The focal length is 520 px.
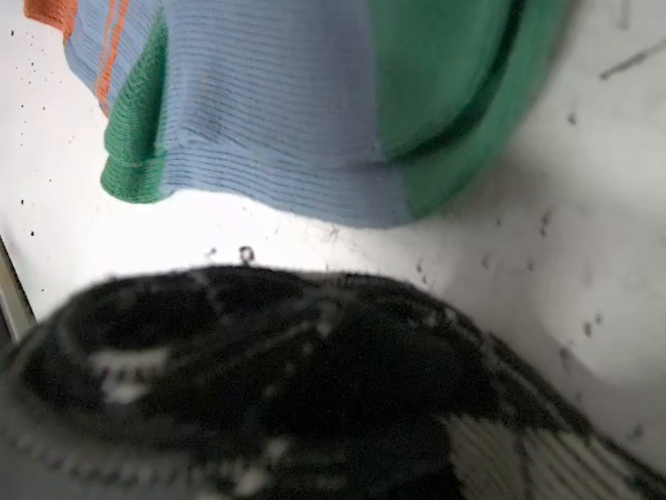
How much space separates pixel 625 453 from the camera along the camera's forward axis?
0.078m

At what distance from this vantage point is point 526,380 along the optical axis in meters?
0.087

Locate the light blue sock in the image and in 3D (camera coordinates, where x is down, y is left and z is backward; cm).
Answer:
(290, 38), at (-5.0, 1.0, -12.7)

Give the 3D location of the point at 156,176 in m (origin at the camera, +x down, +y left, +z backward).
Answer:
(-0.027, 0.065, -0.202)

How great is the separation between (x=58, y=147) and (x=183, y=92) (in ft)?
0.630

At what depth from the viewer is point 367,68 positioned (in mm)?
106

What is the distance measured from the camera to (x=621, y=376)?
3.08 inches

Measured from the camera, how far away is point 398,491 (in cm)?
8.2

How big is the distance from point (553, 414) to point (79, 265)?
0.878 feet

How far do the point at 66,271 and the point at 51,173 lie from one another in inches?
2.67

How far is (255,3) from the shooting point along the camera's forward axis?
5.43 inches

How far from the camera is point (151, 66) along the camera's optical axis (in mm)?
185

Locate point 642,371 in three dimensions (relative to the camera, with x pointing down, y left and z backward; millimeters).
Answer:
(17, -47, -76)

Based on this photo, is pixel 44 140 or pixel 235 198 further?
pixel 44 140

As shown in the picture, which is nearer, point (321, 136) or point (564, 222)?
point (564, 222)

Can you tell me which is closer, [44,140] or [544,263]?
[544,263]

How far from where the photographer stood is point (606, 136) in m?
0.077

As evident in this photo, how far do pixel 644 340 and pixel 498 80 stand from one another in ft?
0.141
